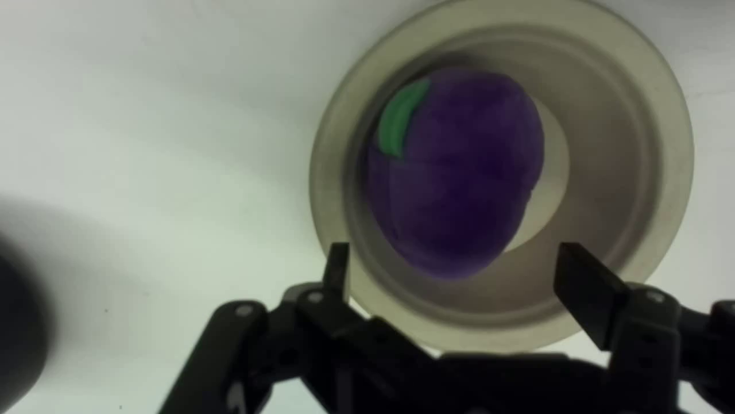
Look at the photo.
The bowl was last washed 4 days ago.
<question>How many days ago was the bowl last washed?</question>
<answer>4 days ago</answer>
<question>need width of the eggplant plush toy @ (459, 173)</question>
<answer>6.9cm</answer>
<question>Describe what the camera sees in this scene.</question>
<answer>A purple object with a green patch sits in a beige-grey round bowl on a white surface. The black fingers of a gripper reach in from the bottom of the view. Part of a dark, rounded object shows at the left edge.</answer>
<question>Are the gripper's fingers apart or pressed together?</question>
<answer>Apart</answer>
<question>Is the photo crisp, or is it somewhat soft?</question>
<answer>The photo is somewhat soft, with little fine detail.</answer>
